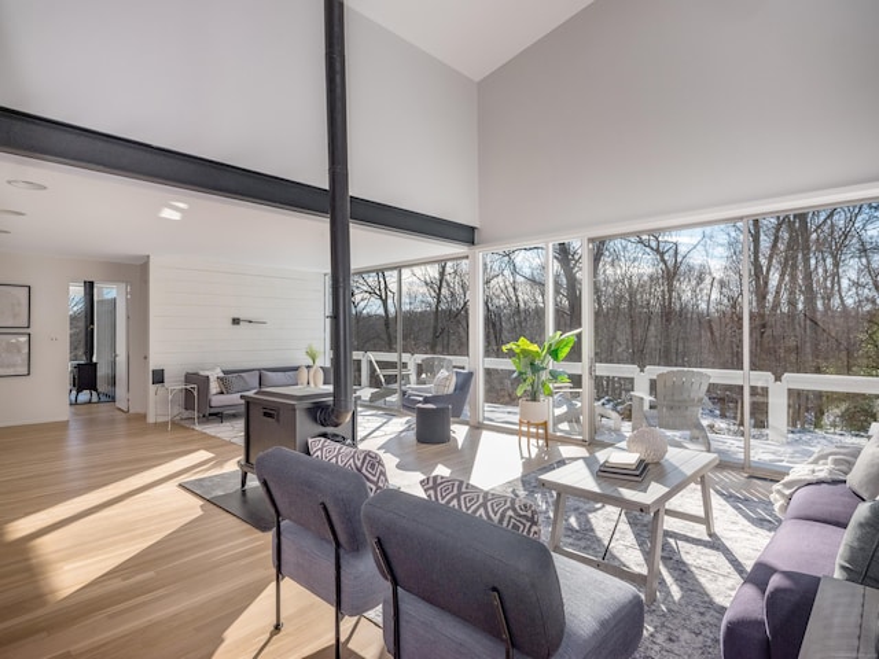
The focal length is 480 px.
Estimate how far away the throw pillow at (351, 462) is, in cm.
218.0
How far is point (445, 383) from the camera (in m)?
6.322
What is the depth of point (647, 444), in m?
3.023
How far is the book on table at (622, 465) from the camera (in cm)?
280.1
